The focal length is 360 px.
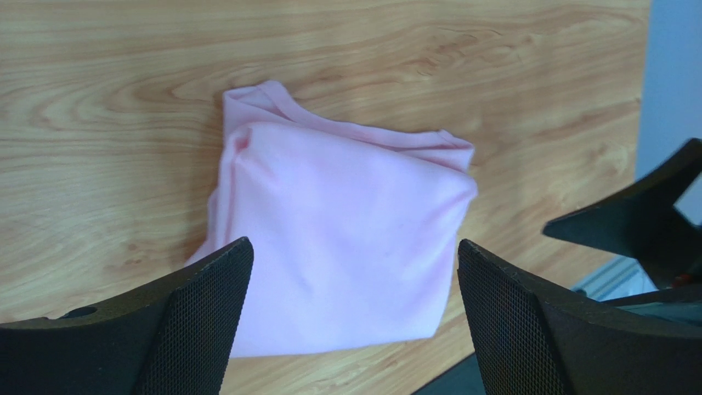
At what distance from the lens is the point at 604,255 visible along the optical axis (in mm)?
586

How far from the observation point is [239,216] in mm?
244

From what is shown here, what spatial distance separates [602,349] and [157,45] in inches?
10.62

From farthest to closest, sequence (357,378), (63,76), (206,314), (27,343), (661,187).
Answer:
(357,378) → (661,187) → (63,76) → (206,314) → (27,343)

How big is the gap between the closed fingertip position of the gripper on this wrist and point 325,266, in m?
0.143

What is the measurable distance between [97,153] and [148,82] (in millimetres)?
56

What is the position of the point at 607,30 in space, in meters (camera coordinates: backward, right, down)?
(-0.458, 0.328, -0.222)

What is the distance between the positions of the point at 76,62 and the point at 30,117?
4.1 centimetres

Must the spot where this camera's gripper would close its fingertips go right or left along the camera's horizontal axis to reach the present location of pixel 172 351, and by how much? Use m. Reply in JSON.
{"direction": "left", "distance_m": 0.043}

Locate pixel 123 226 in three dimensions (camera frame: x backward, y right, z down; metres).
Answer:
(-0.240, -0.158, 0.018)

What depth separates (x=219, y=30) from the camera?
0.797 feet

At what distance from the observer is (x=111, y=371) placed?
0.064m

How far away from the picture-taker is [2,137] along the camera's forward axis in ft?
0.660

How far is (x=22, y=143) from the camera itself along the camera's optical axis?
206 millimetres

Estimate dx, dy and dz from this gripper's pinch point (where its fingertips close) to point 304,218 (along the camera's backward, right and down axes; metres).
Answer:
(-0.118, -0.038, -0.006)

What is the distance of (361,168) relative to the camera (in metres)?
0.282

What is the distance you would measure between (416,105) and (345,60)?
84mm

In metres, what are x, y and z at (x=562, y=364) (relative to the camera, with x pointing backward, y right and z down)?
(-0.073, 0.043, 0.034)

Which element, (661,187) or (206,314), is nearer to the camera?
(206,314)

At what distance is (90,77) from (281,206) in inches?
5.51

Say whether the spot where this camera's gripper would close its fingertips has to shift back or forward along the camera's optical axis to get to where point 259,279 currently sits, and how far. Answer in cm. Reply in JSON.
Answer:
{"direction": "forward", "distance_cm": 11.0}

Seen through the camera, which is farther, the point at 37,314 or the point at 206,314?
the point at 37,314

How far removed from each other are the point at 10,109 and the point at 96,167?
50 millimetres

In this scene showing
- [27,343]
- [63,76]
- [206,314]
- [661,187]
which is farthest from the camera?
[661,187]

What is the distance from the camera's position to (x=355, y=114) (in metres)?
0.307

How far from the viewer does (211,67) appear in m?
0.246
